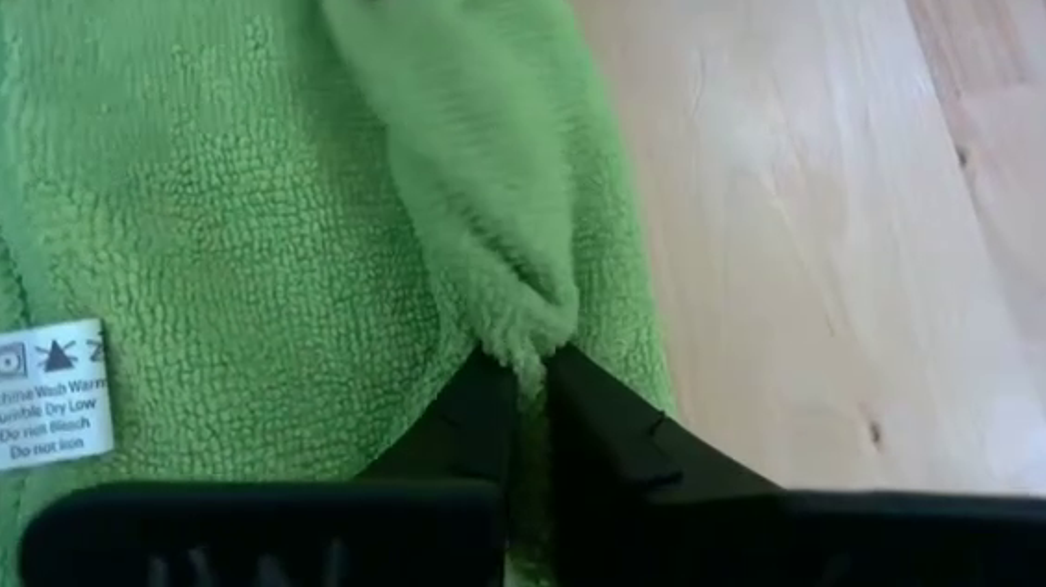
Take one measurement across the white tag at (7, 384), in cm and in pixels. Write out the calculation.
Real size ~ 2.4 cm
Edges: (1, 334), (19, 468)
Apparent size = sqrt((19 - 1)**2 + (468 - 334)**2) = 135 px
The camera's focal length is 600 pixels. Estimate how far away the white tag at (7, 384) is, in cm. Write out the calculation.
Depth = focal length * real size / apparent size = 600 * 2.4 / 135 = 10.7 cm
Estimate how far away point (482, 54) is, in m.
0.119
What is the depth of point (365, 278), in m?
0.119
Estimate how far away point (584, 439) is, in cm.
7.0
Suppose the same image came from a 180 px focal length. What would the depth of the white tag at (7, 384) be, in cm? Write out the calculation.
Depth = focal length * real size / apparent size = 180 * 2.4 / 135 = 3.2 cm
